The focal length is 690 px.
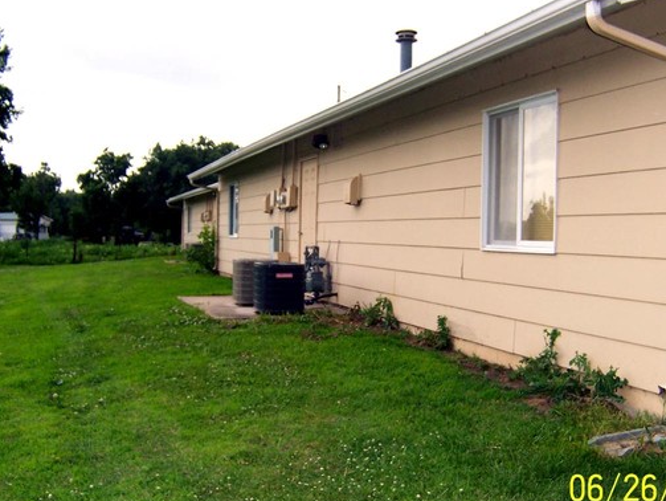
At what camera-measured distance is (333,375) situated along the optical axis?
5.53 m

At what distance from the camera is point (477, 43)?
5096 millimetres

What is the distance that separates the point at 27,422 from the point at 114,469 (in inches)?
48.4

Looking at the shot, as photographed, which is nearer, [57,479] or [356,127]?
[57,479]

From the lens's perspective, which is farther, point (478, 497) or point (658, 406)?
point (658, 406)

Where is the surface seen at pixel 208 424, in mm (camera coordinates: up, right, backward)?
(-1120, -798, -4512)

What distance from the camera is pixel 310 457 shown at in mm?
3867

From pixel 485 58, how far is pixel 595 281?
1.85 metres

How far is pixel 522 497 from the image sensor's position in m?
3.22

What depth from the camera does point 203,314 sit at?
28.4ft

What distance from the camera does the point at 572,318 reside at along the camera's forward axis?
4797 millimetres

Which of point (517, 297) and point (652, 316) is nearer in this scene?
point (652, 316)

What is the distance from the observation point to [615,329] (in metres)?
4.41

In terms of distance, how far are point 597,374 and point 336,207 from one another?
551cm

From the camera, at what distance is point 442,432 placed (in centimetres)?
412

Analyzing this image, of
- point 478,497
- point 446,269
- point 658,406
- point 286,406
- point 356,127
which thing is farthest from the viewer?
point 356,127

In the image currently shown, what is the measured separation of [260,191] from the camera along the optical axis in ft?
44.0

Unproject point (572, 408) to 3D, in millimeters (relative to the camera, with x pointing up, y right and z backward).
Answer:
(-998, 1512, -4317)

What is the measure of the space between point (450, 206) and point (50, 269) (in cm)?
1725

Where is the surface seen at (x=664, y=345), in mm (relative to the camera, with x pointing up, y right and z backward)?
(-561, 1961, -4026)

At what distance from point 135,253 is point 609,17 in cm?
2619

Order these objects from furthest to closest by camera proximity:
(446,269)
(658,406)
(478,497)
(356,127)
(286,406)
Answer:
(356,127), (446,269), (286,406), (658,406), (478,497)

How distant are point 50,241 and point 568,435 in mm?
37713
